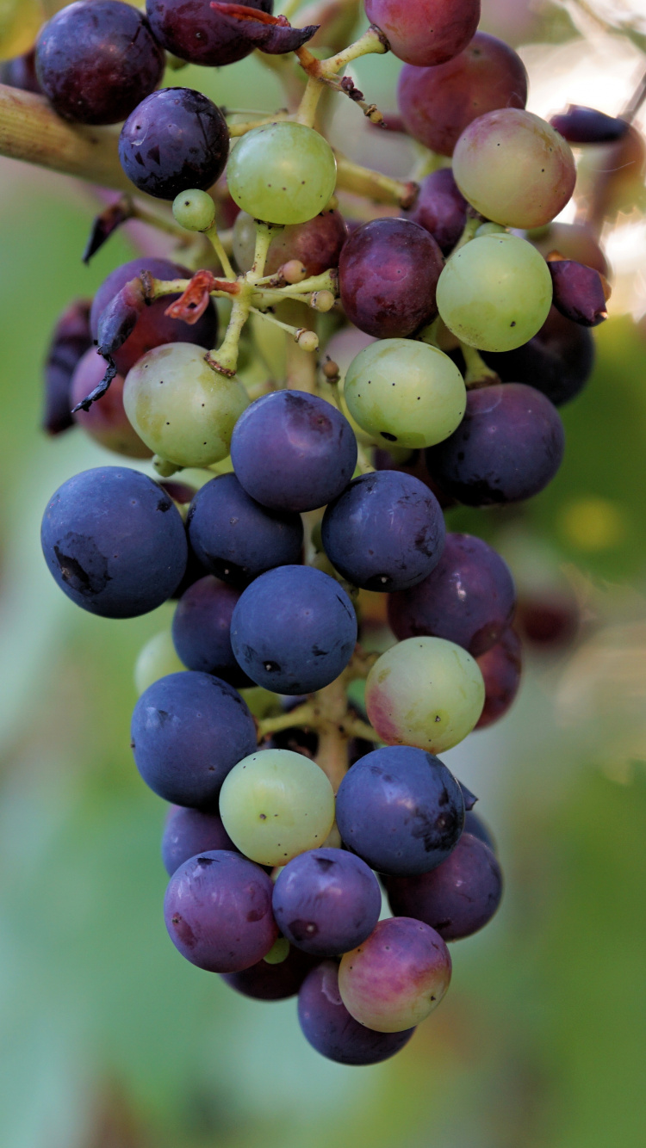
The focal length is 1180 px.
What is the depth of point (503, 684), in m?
0.154
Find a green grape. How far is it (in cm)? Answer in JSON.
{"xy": [183, 404], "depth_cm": 12.8}
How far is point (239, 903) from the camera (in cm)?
12.0
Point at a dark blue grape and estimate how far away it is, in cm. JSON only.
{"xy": [114, 542], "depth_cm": 12.2}
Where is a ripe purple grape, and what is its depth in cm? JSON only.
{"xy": [460, 91], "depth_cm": 14.5}
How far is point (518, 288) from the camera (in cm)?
12.6
